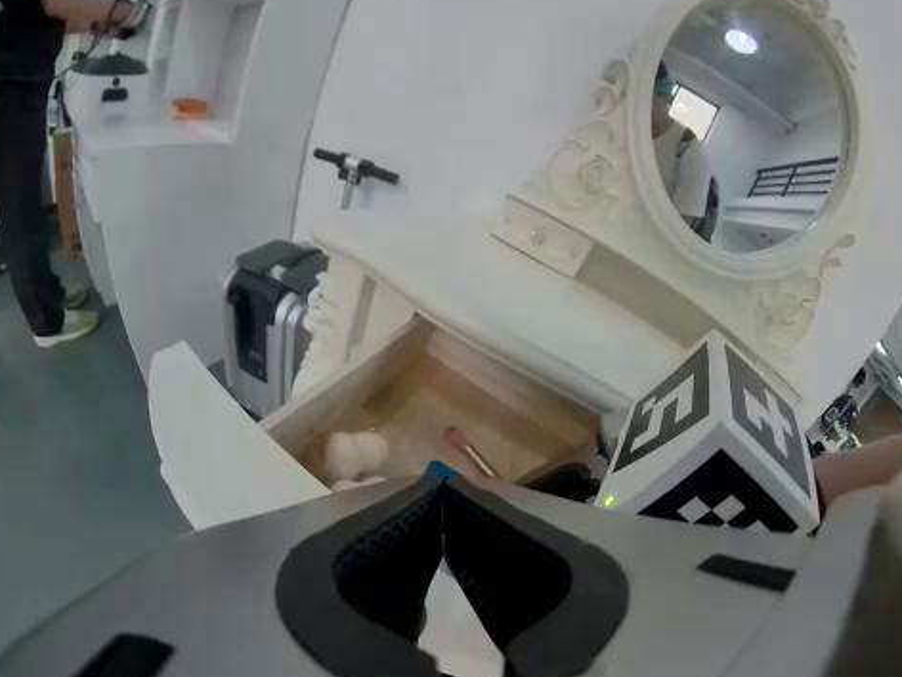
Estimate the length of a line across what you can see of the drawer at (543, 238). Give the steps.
True span ~ 15.6 cm
Edge pixels: (503, 217), (583, 259)
Span in pixels = sqrt((583 - 503)**2 + (259 - 217)**2) = 90 px
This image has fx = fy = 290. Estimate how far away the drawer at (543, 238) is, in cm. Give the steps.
Depth = focal length * true span / span in pixels = 290 * 15.6 / 90 = 50.3 cm
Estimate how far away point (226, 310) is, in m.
0.534
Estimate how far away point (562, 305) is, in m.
0.351
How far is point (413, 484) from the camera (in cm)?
9.5
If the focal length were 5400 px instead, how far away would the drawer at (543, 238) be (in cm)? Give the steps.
Depth = focal length * true span / span in pixels = 5400 * 15.6 / 90 = 936.0 cm
